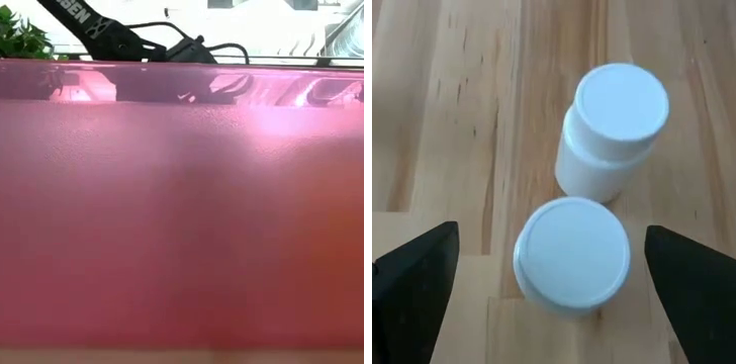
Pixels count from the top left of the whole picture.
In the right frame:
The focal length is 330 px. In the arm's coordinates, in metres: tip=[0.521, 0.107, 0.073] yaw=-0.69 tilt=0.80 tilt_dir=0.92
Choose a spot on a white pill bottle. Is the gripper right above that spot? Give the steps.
White pill bottle: pixel (571, 252)
Where the gripper would land: (558, 242)
Error right in the image ≈ 0.004 m
Error up in the image ≈ -0.005 m
Image right, in the arm's axes = (cos(yaw), sin(yaw)) = (cos(-0.69), sin(-0.69)) = (0.771, -0.637)
Image up, in the arm's axes = (-sin(yaw), cos(yaw)) = (0.637, 0.771)
Move = error right × image right + error up × image up = 0.004 × (0.771, -0.637) + (-0.005) × (0.637, 0.771) = (0.000, -0.006) m
Goal = tip + move = (0.521, 0.107) + (0.000, -0.006) = (0.521, 0.101) m
Distance to move = √(0.000² + (-0.006)²) = 0.006 m
Lined up (within 0.02 m)? 0.006 < 0.02, so yes
